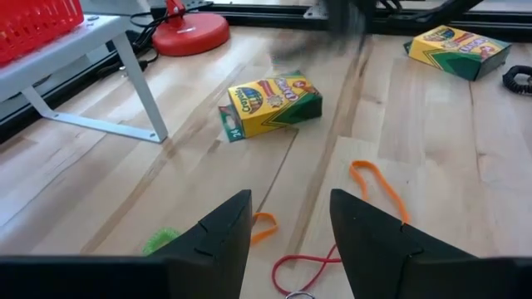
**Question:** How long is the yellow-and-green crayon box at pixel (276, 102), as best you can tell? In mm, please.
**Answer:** 123 mm

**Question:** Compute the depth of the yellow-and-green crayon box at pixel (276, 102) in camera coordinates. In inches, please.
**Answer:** 12.0 in

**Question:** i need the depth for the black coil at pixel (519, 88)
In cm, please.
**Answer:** 31.4 cm

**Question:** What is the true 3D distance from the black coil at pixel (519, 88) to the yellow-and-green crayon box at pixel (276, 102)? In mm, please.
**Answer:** 288 mm

